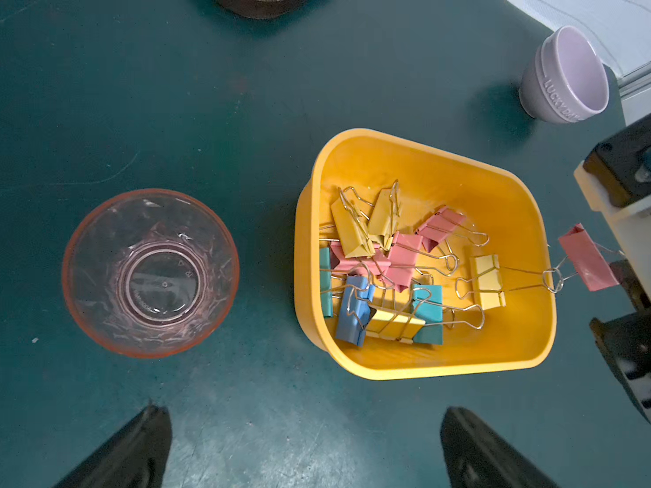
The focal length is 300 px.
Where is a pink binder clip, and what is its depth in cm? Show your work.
Pixel: (377, 263)
Edge pixels: (331, 256), (391, 261)
Apparent size = √((391 − 331)² + (261 − 256)²) = 60 px
True size ≈ 5.3 cm
Depth = focal length × true size ÷ apparent size = 300 × 5.3 ÷ 60 = 26.5 cm
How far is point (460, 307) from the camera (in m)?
0.31
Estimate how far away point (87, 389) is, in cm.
18.1
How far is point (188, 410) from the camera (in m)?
0.20
